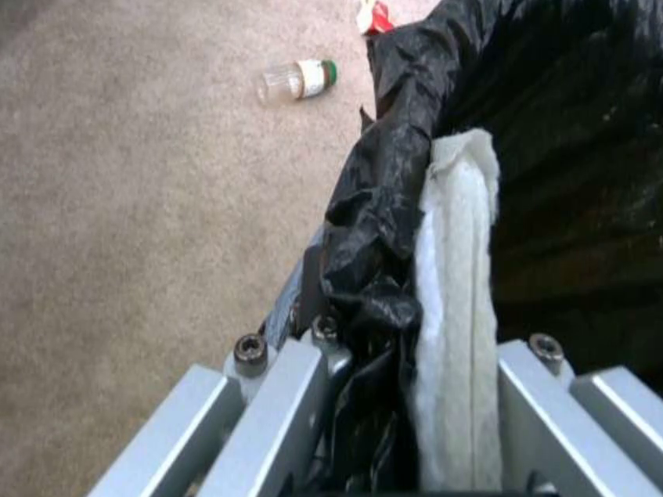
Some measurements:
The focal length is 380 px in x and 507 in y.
1. what is distance of the green-capped bottle at 297,80 to the camera
I need it in inches.
28.8 inches
2. Say which is more distant from the camera: the surface at 67,164 or the surface at 333,54.
the surface at 333,54
3. Give me the range from the camera to the surface at 404,57. I need it in inches.
5.0 inches
4. Give me the range from the camera to the surface at 351,115. I need it in inches.
30.6 inches
